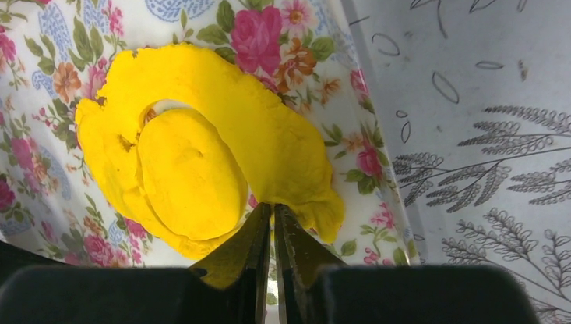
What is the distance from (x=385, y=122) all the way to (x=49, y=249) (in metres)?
0.272

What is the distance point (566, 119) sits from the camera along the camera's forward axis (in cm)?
10.4

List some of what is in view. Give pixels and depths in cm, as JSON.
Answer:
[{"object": "dumpling wrappers", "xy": [190, 172], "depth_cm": 16.0}, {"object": "dough", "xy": [267, 126], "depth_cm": 13.7}]

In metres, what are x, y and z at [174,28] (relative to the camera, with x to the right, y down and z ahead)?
(-0.049, -0.059, 0.147)

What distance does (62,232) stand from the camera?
24.2 centimetres

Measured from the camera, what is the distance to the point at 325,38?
12.4 cm

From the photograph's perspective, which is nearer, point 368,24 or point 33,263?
point 368,24

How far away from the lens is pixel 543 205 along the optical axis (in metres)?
0.114

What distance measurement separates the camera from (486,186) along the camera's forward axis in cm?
11.9

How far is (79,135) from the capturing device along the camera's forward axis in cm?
18.9

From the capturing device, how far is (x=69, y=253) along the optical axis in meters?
0.247

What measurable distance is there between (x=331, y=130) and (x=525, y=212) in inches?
2.87

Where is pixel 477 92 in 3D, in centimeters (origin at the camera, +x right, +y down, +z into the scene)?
(6.3, -2.3, 11.1)

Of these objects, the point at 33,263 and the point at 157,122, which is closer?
the point at 157,122

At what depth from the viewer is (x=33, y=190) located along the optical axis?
0.788ft

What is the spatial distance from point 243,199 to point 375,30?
0.293 ft

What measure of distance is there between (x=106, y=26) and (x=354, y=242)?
0.510 feet

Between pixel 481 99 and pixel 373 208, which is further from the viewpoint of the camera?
pixel 373 208
